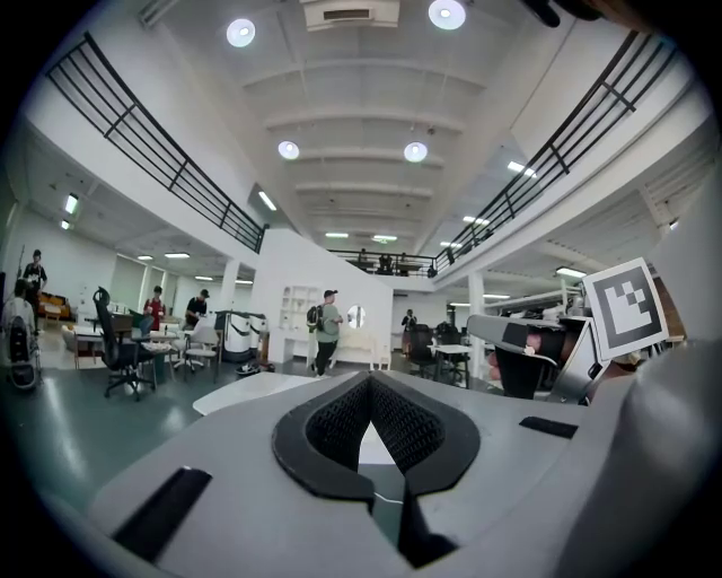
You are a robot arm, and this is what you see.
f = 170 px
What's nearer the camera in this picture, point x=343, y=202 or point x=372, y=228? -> point x=343, y=202
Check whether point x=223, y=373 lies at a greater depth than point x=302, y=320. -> no
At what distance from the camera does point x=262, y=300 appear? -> 4.00 meters
